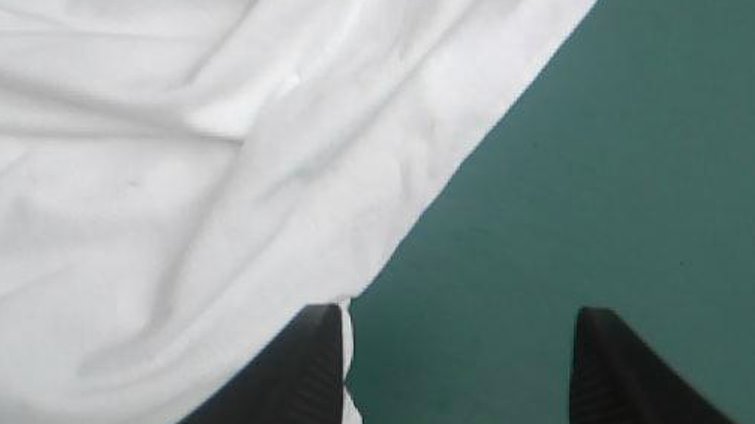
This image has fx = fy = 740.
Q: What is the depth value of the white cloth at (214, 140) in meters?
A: 0.358 metres.
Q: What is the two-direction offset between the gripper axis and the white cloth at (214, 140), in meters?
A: Left: 0.116 metres, then down: 0.042 metres.
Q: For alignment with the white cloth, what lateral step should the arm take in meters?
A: Left: 0.116 metres.
